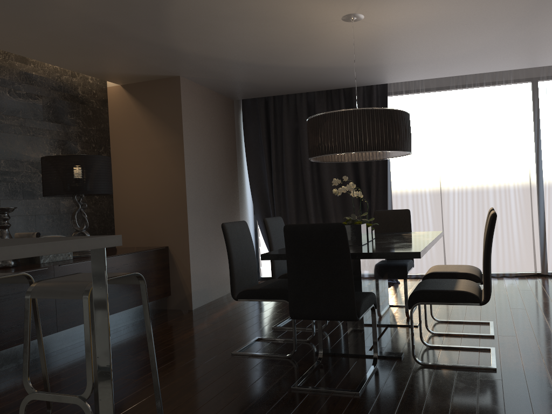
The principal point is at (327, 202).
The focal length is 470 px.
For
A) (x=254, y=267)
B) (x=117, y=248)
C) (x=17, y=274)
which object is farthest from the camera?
(x=117, y=248)

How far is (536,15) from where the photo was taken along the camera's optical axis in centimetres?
384

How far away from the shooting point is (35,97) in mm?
4485

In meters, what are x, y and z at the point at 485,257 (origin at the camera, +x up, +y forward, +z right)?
(-0.34, 2.90, 0.97)

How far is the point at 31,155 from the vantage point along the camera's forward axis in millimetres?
4416

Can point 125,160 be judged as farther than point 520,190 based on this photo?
No

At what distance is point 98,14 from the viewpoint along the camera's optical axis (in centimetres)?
339

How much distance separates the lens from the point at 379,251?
2913mm

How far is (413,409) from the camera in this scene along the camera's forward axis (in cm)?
242

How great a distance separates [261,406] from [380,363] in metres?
0.91

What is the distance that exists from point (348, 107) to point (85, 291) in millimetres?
4826

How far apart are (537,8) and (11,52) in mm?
4368

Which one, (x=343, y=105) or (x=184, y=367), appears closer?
(x=184, y=367)

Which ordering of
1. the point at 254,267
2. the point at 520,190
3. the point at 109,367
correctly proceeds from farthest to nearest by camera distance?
the point at 520,190 > the point at 254,267 > the point at 109,367

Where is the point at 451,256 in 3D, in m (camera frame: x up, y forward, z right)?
(-0.71, 6.16, 1.60)

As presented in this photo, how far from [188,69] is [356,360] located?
3336 mm

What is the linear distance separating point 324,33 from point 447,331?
2651 mm

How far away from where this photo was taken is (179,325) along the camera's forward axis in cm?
440

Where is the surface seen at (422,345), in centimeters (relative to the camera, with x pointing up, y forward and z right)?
(-104, 346, 69)

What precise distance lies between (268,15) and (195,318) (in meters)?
2.91

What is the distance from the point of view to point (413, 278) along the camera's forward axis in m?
6.30

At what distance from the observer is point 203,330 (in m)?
4.20

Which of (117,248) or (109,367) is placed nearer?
(109,367)
